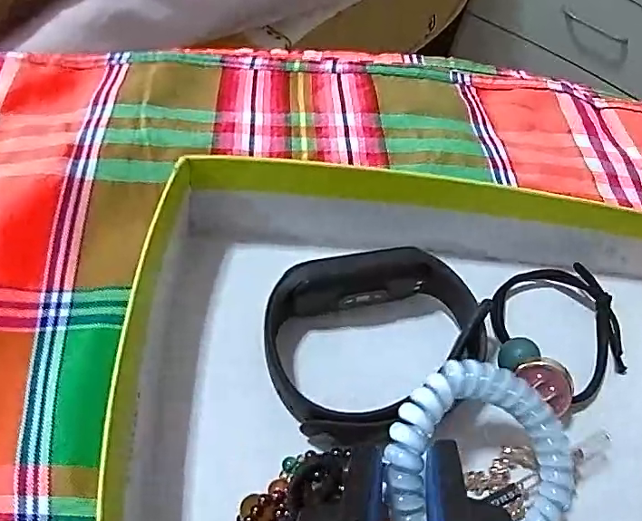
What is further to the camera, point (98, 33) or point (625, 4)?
point (625, 4)

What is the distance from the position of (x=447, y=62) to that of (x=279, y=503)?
22.9 cm

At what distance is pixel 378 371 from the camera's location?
0.526ft

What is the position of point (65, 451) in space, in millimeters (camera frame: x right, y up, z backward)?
(-71, -49, -135)

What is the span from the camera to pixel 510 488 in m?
0.13

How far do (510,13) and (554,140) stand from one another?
2.089ft

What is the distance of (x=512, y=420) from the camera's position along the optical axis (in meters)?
0.15

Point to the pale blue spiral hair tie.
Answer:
(482, 390)

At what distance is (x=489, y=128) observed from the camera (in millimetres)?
234

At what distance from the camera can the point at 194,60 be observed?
0.770 ft

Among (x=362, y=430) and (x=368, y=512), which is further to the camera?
(x=362, y=430)

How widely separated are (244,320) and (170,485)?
0.05m

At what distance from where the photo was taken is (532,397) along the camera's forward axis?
127 mm

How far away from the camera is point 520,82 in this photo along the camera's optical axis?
0.26 metres

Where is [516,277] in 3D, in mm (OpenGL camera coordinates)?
(67, -5, -183)

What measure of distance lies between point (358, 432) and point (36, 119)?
0.563ft

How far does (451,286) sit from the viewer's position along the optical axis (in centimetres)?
16.1

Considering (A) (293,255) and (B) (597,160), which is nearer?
(A) (293,255)
